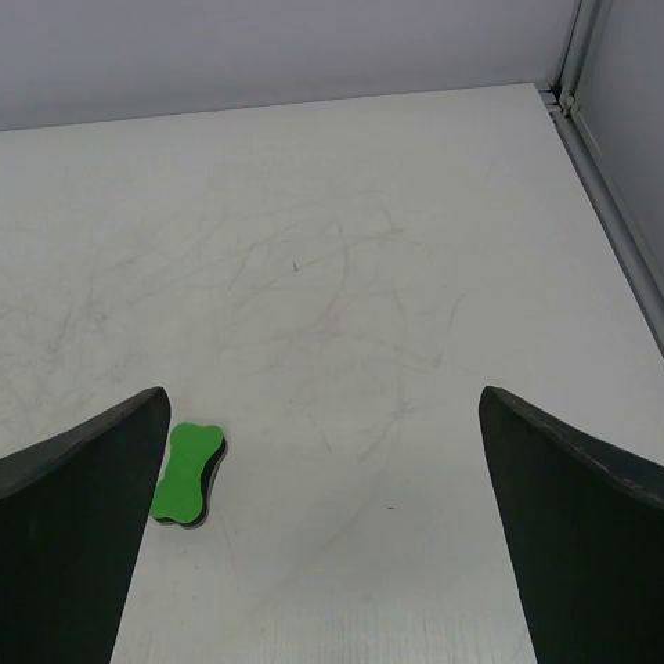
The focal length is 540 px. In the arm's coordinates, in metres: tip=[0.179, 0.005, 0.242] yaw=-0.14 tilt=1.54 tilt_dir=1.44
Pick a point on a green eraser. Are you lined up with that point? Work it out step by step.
Green eraser: at (197, 448)
Where the gripper would land if lowered straight down: (356, 590)
Error right in the picture ≈ -0.109 m
Error up in the picture ≈ 0.093 m
Picture right, in the arm's axes = (cos(yaw), sin(yaw)) = (cos(-0.14), sin(-0.14)) = (0.990, -0.140)
Picture up, in the arm's axes = (-sin(yaw), cos(yaw)) = (0.140, 0.990)
Move = error right × picture right + error up × picture up = -0.109 × (0.990, -0.140) + 0.093 × (0.140, 0.990) = (-0.095, 0.107) m
Goal = tip + move = (0.179, 0.005) + (-0.095, 0.107) = (0.084, 0.112) m
Distance to move = √((-0.095)² + 0.107²) = 0.143 m
Lined up (within 0.02 m)? 0.143 ≥ 0.02, so no
